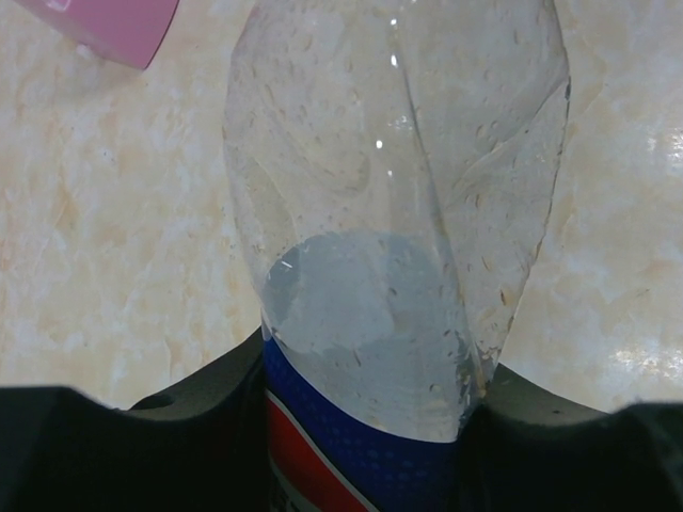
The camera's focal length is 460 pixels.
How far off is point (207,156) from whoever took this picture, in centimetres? 32.8 cm from the camera.
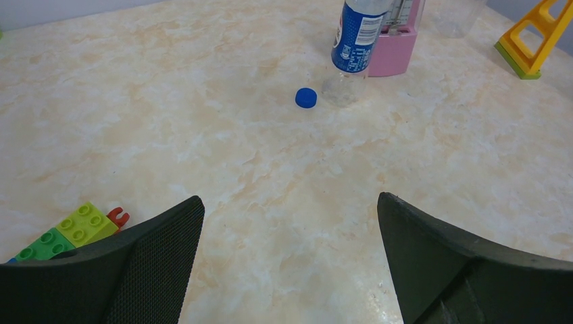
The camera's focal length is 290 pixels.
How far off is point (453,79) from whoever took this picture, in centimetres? 48.0 cm from the camera.
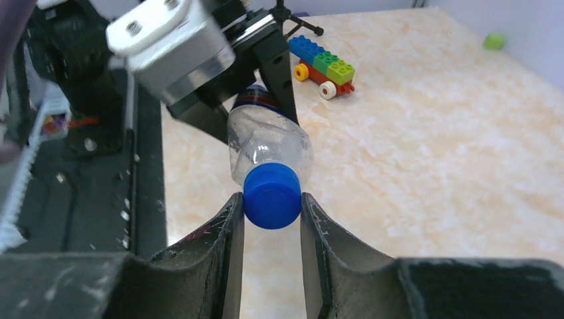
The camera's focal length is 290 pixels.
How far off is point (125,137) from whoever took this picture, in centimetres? 39.5 cm from the camera.
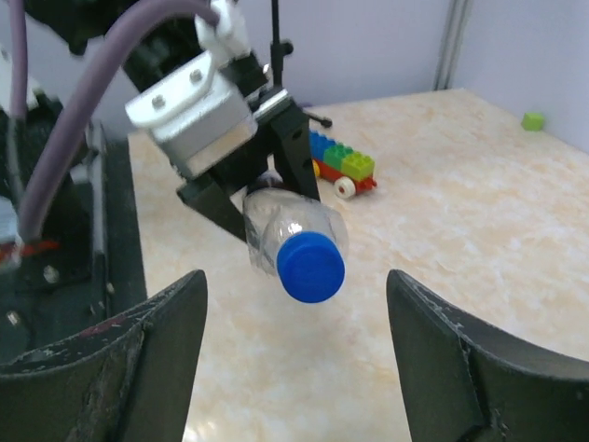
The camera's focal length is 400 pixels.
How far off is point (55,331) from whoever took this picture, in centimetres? 37.0 cm from the camera.
